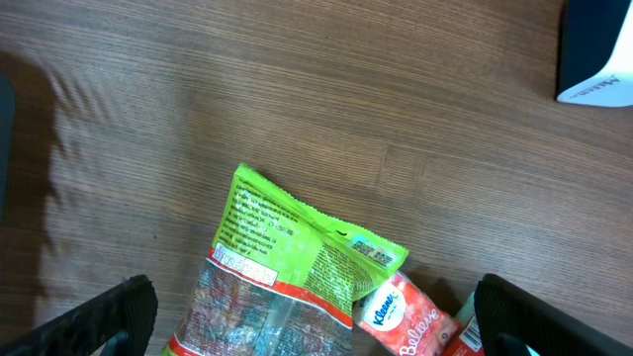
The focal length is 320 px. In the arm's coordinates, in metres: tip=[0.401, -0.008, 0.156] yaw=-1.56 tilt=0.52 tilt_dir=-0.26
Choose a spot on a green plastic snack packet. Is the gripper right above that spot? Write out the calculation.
Green plastic snack packet: at (298, 262)
Spot straight below the gripper: (287, 235)
Gap right in the picture ≈ 0.008 m
Gap up in the picture ≈ -0.018 m
Picture right, in the arm's axes = (cos(yaw), sin(yaw)) = (cos(-1.56), sin(-1.56)) = (0.011, -1.000)
Picture up, in the arm's axes = (-sin(yaw), cos(yaw)) = (1.000, 0.011)
Move = gap right · picture right + gap up · picture up = 0.008 · (0.011, -1.000) + (-0.018) · (1.000, 0.011) = (-0.018, -0.008) m
New position = tip + move = (0.401, -0.008) + (-0.018, -0.008) = (0.383, -0.016) m
Distance to move = √((-0.018)² + (-0.008)²) = 0.01970 m
Lined up (within 0.02 m)? 0.01970 < 0.02, so yes
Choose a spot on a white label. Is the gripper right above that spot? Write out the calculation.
White label: at (242, 265)
Spot straight below the gripper: (287, 235)
Gap right in the picture ≈ -0.030 m
Gap up in the picture ≈ -0.022 m
Picture right, in the arm's axes = (cos(yaw), sin(yaw)) = (cos(-1.56), sin(-1.56)) = (0.011, -1.000)
Picture up, in the arm's axes = (-sin(yaw), cos(yaw)) = (1.000, 0.011)
Move = gap right · picture right + gap up · picture up = -0.030 · (0.011, -1.000) + (-0.022) · (1.000, 0.011) = (-0.022, 0.030) m
New position = tip + move = (0.401, -0.008) + (-0.022, 0.030) = (0.379, 0.022) m
Distance to move = √((-0.022)² + 0.030²) = 0.037 m
Lined up (within 0.02 m)? 0.037 ≥ 0.02, so no
